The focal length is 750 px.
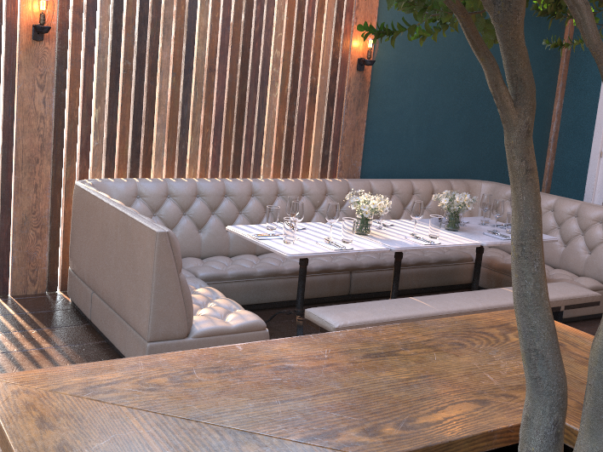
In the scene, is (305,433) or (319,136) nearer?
(305,433)

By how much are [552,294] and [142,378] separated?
4.05 metres

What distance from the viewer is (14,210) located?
16.9 feet

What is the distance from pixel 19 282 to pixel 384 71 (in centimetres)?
357

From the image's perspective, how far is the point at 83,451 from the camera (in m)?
1.40

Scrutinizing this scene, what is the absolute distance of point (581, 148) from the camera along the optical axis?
785cm

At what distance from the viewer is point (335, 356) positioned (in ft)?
6.60

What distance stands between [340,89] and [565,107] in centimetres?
289

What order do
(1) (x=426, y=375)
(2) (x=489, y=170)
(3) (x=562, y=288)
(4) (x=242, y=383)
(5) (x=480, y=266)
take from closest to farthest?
1. (4) (x=242, y=383)
2. (1) (x=426, y=375)
3. (3) (x=562, y=288)
4. (5) (x=480, y=266)
5. (2) (x=489, y=170)

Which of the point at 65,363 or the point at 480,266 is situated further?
the point at 480,266

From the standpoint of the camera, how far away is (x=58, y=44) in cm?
507

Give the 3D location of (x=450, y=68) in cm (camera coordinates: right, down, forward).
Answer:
(141, -149, 712)

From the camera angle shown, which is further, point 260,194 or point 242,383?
point 260,194

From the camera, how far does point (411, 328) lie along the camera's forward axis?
7.57 ft

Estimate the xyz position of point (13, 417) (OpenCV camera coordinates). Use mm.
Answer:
(-577, 383, 1500)

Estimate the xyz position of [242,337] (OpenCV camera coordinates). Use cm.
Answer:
(-34, 63, 430)

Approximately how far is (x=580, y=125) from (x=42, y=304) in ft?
18.4

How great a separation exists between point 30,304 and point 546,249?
4.23m

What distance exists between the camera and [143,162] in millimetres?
5601

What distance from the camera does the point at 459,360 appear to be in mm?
2076

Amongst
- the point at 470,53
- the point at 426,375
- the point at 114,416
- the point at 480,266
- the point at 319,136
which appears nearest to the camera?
the point at 114,416

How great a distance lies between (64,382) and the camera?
168cm

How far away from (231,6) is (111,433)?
15.5 ft
